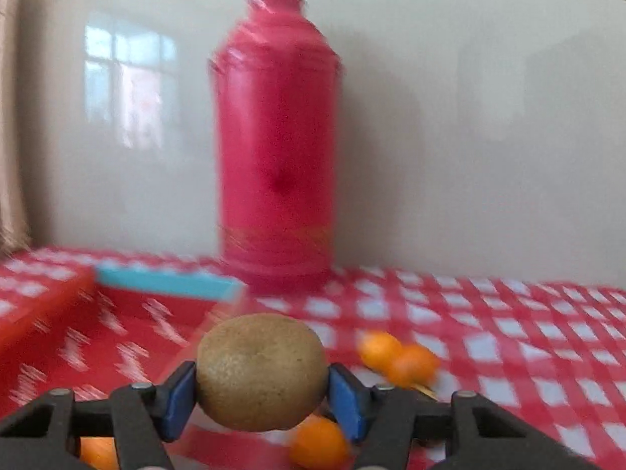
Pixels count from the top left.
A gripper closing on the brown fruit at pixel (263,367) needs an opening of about 1.7 inches.
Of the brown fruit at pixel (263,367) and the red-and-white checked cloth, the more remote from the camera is the red-and-white checked cloth.
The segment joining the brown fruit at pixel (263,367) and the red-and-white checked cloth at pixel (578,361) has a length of 14.2 inches.
